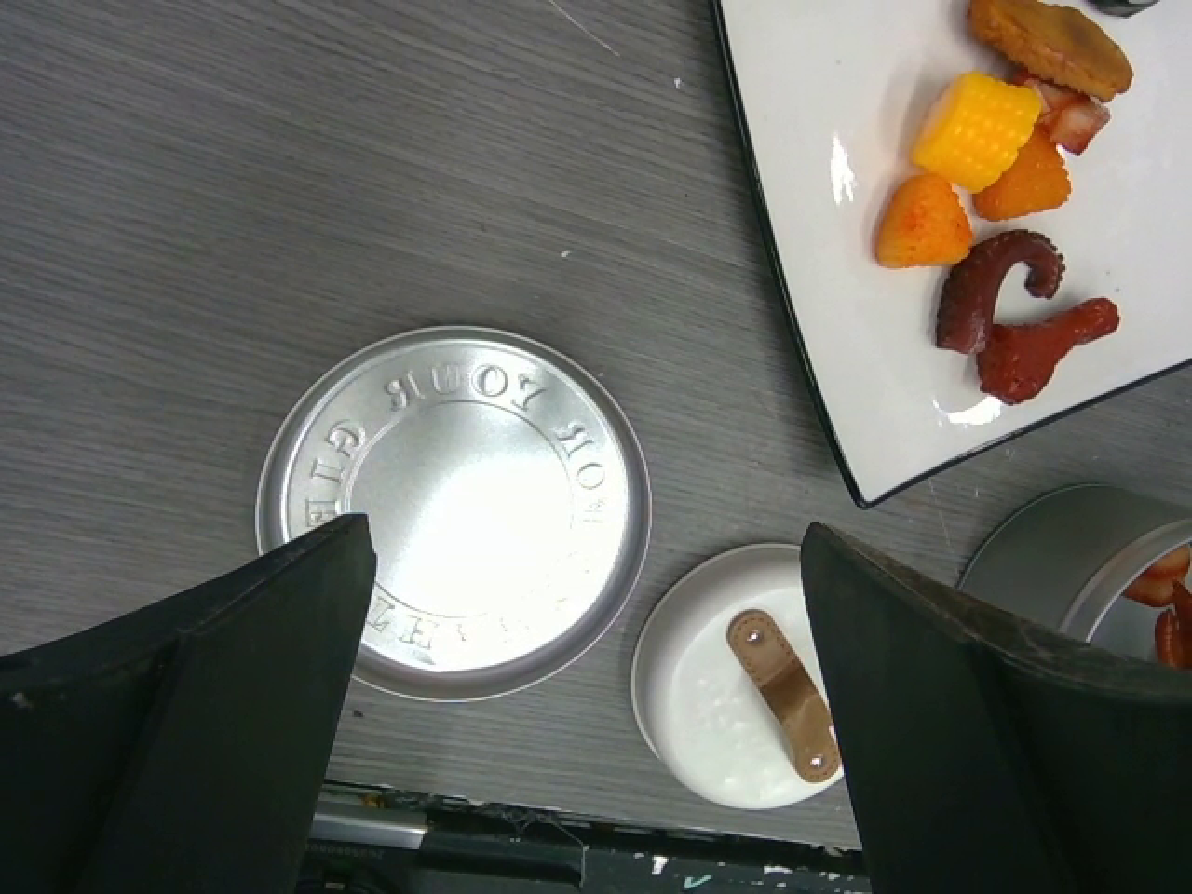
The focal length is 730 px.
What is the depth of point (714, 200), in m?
0.270
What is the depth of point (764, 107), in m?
0.251
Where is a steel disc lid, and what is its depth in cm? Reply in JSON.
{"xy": [490, 460], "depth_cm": 27.0}
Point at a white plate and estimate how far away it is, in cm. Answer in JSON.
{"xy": [833, 79], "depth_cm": 25.7}
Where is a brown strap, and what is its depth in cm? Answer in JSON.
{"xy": [758, 643], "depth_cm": 27.5}
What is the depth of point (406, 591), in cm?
27.2
